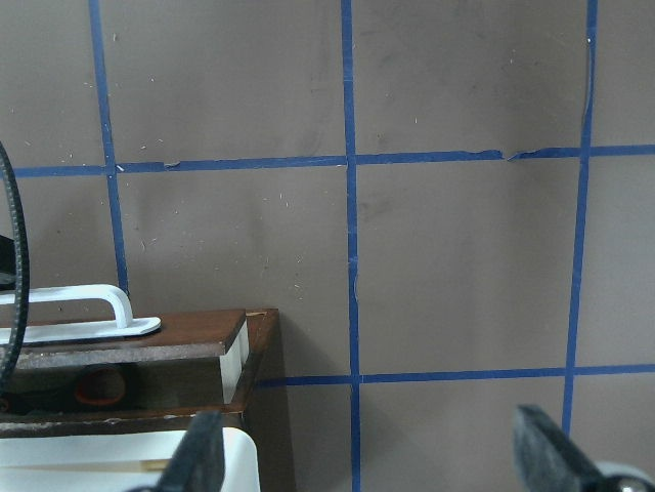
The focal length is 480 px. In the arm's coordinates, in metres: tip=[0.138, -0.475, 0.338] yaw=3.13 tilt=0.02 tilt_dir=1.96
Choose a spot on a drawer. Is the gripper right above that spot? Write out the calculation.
Drawer: pixel (122, 350)
Going straight down, the gripper lands at: (340, 262)
Offset right in the image ≈ -0.168 m
Offset up in the image ≈ -0.039 m
Image right, in the arm's axes = (cos(yaw), sin(yaw)) = (cos(3.13), sin(3.13)) = (-1.000, 0.012)
Image up, in the arm's axes = (-sin(yaw), cos(yaw)) = (-0.012, -1.000)
Move = offset right × image right + offset up × image up = -0.168 × (-1.000, 0.012) + (-0.039) × (-0.012, -1.000) = (0.168, 0.037) m
Target = tip + move = (0.138, -0.475) + (0.168, 0.037) = (0.306, -0.438) m
Length of the move = √(0.168² + 0.037²) = 0.172 m
Lined up (within 0.02 m)? 0.172 ≥ 0.02, so no
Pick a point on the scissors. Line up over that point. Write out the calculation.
Scissors: pixel (99, 385)
Going straight down, the gripper lands at: (340, 262)
Offset right in the image ≈ -0.194 m
Offset up in the image ≈ -0.073 m
Image right, in the arm's axes = (cos(yaw), sin(yaw)) = (cos(3.13), sin(3.13)) = (-1.000, 0.012)
Image up, in the arm's axes = (-sin(yaw), cos(yaw)) = (-0.012, -1.000)
Move = offset right × image right + offset up × image up = -0.194 × (-1.000, 0.012) + (-0.073) × (-0.012, -1.000) = (0.195, 0.071) m
Target = tip + move = (0.138, -0.475) + (0.195, 0.071) = (0.333, -0.404) m
Length of the move = √(0.195² + 0.071²) = 0.208 m
Lined up to begin with (within 0.02 m)? 0.208 ≥ 0.02, so no
